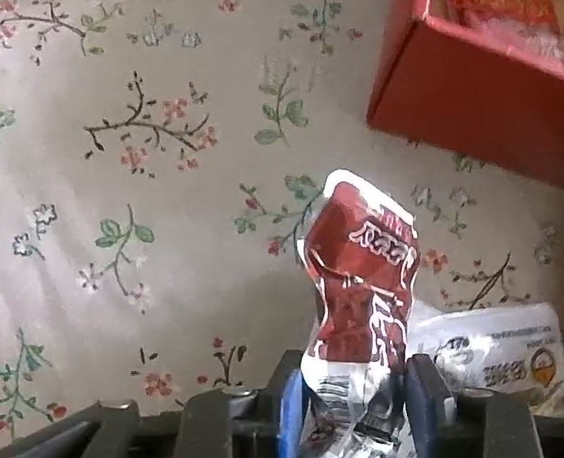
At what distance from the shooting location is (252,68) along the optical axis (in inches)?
9.69

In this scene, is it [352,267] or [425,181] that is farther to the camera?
[425,181]

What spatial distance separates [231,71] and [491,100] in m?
0.114

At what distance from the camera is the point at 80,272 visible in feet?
0.651

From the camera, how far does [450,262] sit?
220 millimetres

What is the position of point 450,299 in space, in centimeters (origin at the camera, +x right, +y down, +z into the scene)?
(6.7, 2.8, 21.4)

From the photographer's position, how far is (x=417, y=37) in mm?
186

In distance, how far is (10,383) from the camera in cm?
17.9

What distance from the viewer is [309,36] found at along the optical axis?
10.20 inches

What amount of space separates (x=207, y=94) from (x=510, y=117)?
0.129 metres

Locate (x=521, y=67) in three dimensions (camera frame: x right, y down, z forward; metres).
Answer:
(0.086, -0.060, 0.183)

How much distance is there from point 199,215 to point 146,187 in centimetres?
2.4

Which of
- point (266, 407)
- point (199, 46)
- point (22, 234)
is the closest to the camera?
point (266, 407)

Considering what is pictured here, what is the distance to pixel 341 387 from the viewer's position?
128mm

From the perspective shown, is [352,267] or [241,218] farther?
[241,218]

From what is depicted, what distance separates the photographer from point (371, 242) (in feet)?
0.472
